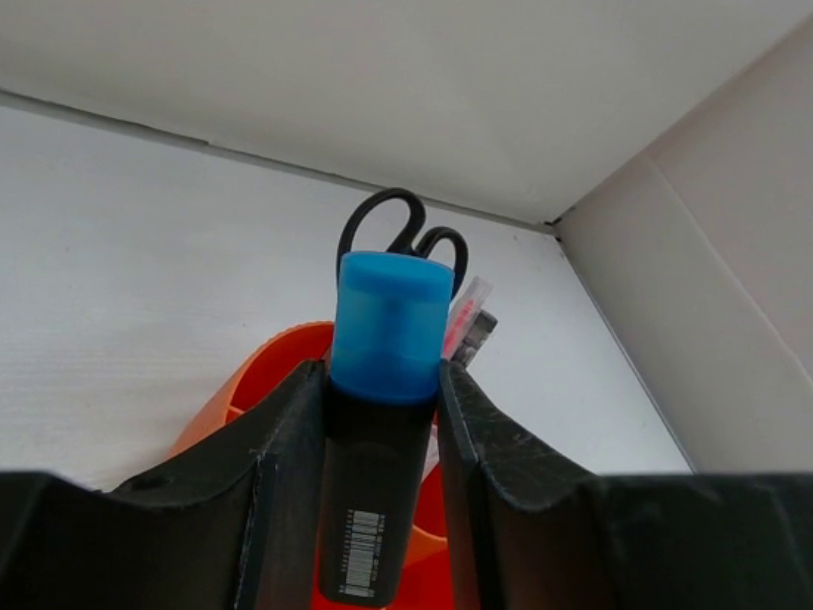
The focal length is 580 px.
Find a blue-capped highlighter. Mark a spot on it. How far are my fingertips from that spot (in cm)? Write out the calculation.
Where the fingertips would meet: pixel (383, 370), depth: about 14.9 cm
Blue-capped highlighter: pixel (393, 298), depth: about 12.2 cm
Forward = object depth - fingertip depth = 12.2 - 14.9 = -2.7 cm
Right of the fingertips: about 0.3 cm
Down from the fingertips: about -1.8 cm
Distance = sqrt(forward^2 + right^2 + down^2) = sqrt((-2.7)^2 + 0.3^2 + (-1.8)^2) = 3.3 cm
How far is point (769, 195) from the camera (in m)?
0.66
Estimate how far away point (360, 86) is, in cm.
44.9
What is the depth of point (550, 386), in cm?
54.1
